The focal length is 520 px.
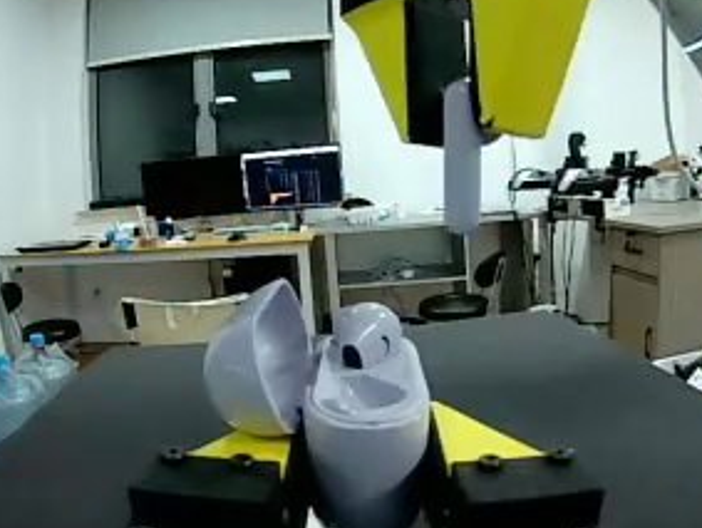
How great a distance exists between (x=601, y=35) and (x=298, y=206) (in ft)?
6.986

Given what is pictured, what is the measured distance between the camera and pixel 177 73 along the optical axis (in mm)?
2948

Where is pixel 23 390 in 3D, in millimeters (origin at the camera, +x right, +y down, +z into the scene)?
(-1075, 443, 1448)

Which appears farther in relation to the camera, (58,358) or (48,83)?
(48,83)

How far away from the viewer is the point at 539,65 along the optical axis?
88 mm

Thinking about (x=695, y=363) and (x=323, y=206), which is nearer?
(x=695, y=363)

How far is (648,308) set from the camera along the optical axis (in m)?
1.670

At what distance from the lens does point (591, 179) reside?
1.911 meters

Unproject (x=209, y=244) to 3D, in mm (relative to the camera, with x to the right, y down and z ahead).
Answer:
(-623, -81, 2250)

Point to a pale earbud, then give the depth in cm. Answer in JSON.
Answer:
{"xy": [460, 157], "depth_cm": 9.9}

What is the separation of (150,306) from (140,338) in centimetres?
12.1

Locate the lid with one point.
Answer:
[254, 350]

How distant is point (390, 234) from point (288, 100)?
3.291 feet

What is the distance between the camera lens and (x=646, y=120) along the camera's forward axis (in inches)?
110.38

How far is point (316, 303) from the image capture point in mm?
2623

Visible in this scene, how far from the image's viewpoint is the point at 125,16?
281.1 cm

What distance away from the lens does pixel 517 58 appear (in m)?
0.086

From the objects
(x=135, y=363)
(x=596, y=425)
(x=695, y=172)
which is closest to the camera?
(x=596, y=425)

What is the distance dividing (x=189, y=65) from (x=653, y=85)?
2929mm
